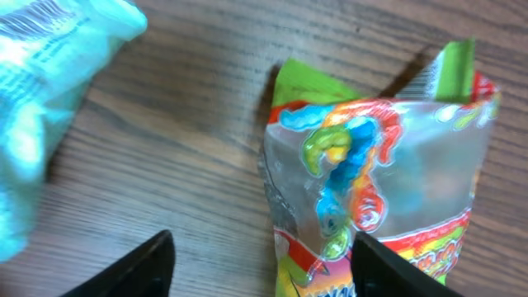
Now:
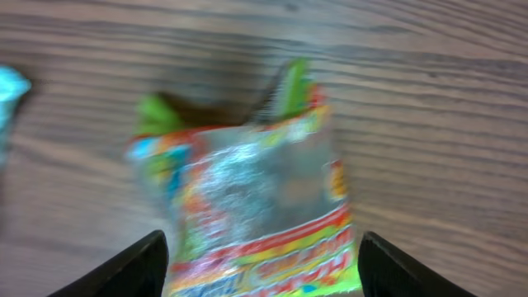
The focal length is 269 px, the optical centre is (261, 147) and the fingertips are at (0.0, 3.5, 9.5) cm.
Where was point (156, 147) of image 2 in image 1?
[323, 117]
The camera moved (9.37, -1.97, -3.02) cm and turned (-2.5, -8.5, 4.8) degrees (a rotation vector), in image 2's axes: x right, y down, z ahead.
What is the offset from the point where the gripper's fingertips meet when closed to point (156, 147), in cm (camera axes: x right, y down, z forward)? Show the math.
Same point in image 1: (323, 117)
Lens distortion: small
With the camera's turn undone = (323, 117) rotated by (2.5, 8.5, -4.8) degrees = (364, 96)
Parallax in x = 364 − 156 = 208 px
Pixels from centre = 364 − 261 = 103 px
Depth = (focal length × move right − pixels from centre × move ahead) / parallax = (269 × 9.37 − 103 × (-3.02)) / 208 = (2520.53 − (-311.06)) / 208 = 2831.59 / 208 = 13.6 cm
Right of the camera = (x − centre x) × depth / focal length = (156 − 261) × 13.6 / 269 = -5.3 cm
Down from the camera = (y − centre y) × depth / focal length = (147 − 147) × 13.6 / 269 = 0.0 cm
From the fingertips = (right, down, depth) − fingertips = (-5.3, 0.0, 13.6) − (0.0, 3.5, 9.5) = (-5.3, -3.5, 4.1) cm
Between the fingers? no
